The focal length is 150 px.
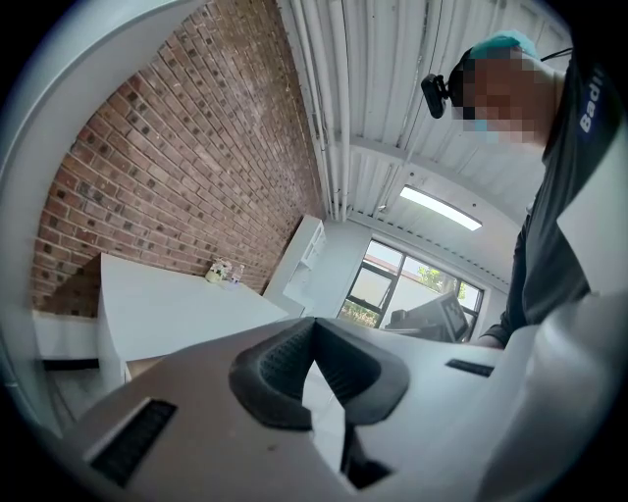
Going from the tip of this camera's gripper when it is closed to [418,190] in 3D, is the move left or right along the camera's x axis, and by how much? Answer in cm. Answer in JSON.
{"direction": "right", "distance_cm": 125.5}

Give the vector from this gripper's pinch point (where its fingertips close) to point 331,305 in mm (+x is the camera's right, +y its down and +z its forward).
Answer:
(343, 1107, 2765)

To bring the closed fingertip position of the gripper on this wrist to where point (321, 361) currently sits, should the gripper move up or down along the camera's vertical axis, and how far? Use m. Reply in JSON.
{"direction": "down", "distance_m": 0.033}

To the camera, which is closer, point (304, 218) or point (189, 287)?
point (189, 287)

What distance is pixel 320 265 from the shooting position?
3092 mm

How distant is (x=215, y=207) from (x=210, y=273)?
0.480 meters

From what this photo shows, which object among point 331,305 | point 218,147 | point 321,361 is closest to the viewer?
point 321,361

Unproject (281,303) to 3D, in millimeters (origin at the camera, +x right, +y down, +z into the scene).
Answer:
(-429, 726, 1853)

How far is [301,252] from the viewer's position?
2.038 meters

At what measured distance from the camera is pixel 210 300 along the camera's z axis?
0.725 meters

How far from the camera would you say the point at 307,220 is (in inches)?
85.10

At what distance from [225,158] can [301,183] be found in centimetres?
112.9

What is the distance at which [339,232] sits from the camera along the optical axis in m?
3.275

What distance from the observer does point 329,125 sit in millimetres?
1265

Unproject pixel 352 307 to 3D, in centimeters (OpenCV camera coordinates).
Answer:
(87.5, 133.2, 314.0)

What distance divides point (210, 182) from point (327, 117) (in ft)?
4.065

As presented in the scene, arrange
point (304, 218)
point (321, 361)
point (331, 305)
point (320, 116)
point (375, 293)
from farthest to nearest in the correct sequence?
point (375, 293) → point (331, 305) → point (304, 218) → point (320, 116) → point (321, 361)

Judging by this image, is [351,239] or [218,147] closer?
[218,147]

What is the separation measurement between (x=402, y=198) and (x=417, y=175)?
62.2cm

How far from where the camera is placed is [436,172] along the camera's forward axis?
1.317m

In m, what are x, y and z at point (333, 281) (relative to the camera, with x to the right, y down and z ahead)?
(0.398, 0.694, 2.993)

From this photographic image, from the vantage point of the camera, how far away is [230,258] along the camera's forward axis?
1193 mm

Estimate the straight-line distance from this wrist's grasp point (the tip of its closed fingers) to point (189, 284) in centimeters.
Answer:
98.9

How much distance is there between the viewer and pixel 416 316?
0.157m

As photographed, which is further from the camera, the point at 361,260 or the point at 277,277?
the point at 361,260

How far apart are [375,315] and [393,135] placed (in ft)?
10.997

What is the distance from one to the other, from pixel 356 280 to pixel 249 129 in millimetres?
3242
